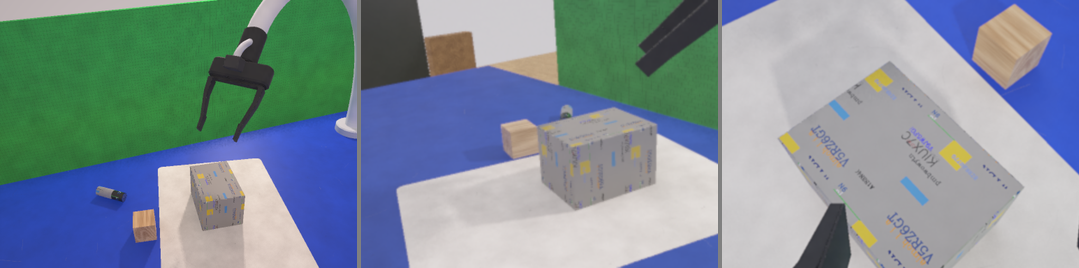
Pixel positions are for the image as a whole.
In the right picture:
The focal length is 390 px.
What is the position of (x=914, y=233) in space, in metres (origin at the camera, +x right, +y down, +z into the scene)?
(0.007, 0.050, 0.197)

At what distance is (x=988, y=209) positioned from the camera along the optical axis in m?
0.202

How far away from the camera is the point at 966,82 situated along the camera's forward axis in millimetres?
329

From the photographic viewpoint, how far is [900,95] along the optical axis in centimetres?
23.5

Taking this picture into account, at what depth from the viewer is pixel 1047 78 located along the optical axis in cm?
33.0

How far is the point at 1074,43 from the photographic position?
347 millimetres

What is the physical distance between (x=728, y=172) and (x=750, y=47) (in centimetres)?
11.8

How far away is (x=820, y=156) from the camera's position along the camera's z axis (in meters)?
0.218

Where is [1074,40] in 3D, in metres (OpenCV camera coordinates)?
(0.160, -0.086, 0.348)

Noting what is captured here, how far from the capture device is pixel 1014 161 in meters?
0.296

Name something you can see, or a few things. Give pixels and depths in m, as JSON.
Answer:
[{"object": "box", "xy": [902, 178], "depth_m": 0.210}, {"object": "block", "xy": [1010, 45], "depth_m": 0.295}]

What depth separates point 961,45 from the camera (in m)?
0.348
